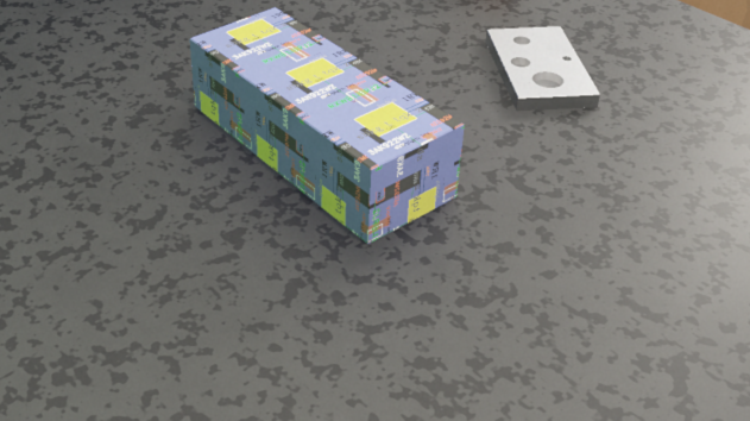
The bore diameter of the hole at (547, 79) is 0.02 m.
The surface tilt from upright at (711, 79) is 90°.
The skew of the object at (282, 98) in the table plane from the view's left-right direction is 49°.
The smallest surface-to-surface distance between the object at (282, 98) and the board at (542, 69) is 0.11 m.
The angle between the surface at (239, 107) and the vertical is 0°.
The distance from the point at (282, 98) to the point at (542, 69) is 0.23 m.
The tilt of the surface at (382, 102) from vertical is 90°.
